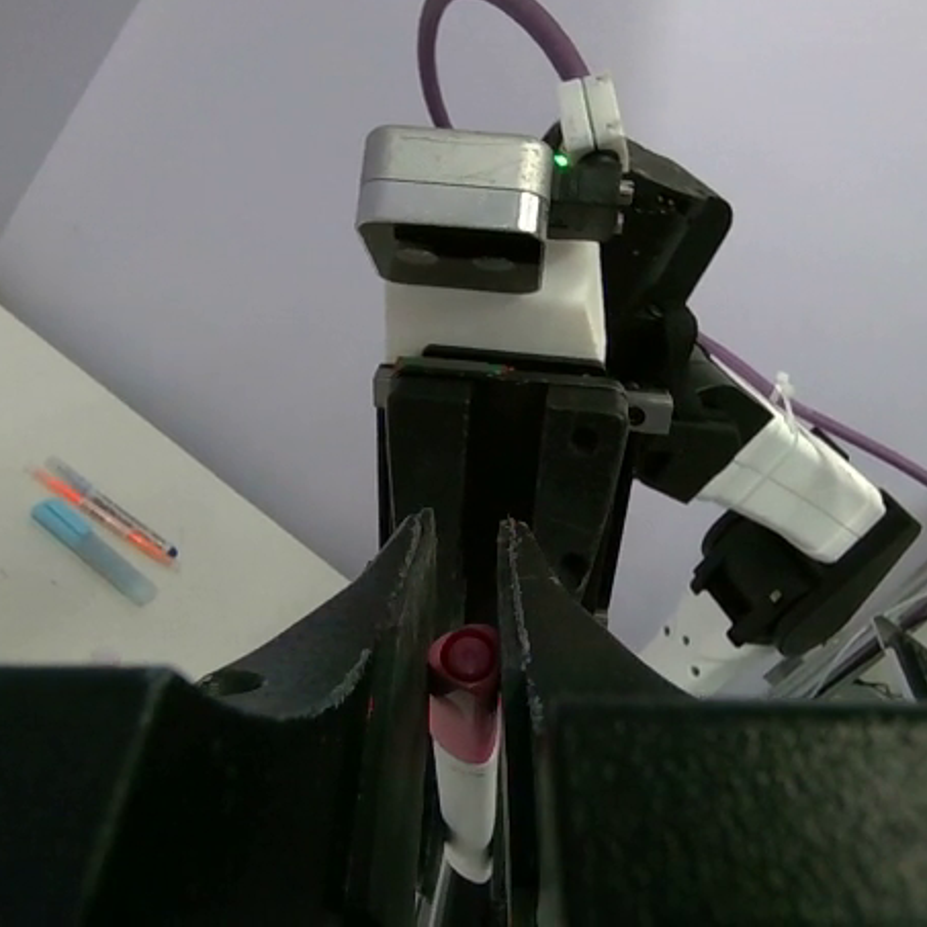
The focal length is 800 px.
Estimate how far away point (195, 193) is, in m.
0.824
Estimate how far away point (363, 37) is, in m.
0.766
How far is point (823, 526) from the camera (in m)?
0.468
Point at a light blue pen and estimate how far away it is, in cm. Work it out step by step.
Position in the image: (58, 516)
Opposite edges: (41, 502), (152, 596)
Size in the image = √((152 - 41)² + (596 - 502)²) = 145 px
Real size ≈ 11.8 cm
Distance from the camera = focal length · real size / size in the image = 800 · 11.8 / 145 = 65.1 cm
